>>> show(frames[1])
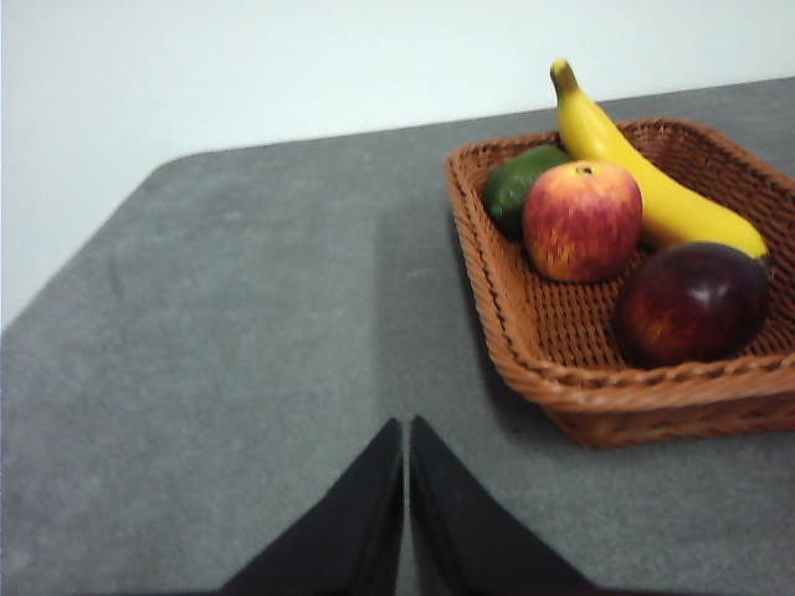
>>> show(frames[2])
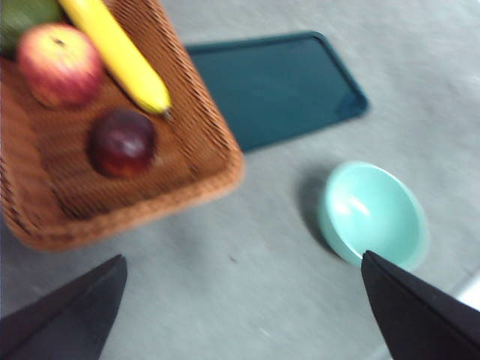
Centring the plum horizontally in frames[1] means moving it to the left.
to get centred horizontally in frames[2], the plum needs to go right.
